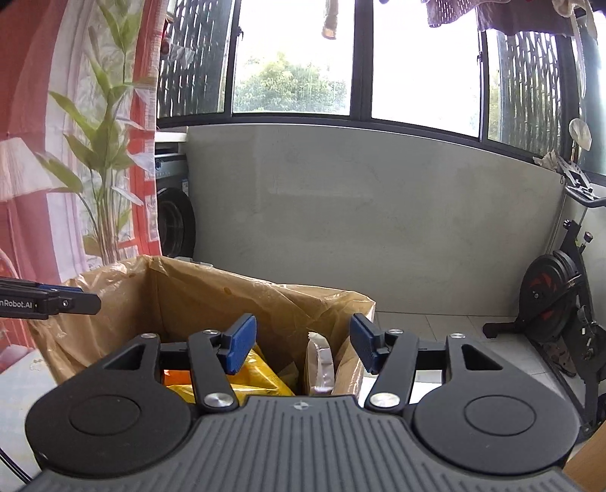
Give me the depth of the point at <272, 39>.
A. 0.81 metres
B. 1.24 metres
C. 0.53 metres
B.

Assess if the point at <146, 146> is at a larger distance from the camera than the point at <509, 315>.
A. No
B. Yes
A.

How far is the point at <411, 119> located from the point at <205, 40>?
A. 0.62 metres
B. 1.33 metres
B.

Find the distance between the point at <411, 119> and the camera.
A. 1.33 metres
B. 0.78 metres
A.

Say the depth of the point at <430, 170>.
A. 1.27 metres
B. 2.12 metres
A.

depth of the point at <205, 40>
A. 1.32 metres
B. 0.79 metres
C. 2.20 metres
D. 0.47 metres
A.

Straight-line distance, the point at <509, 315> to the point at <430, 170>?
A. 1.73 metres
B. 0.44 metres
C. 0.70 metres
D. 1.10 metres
D.

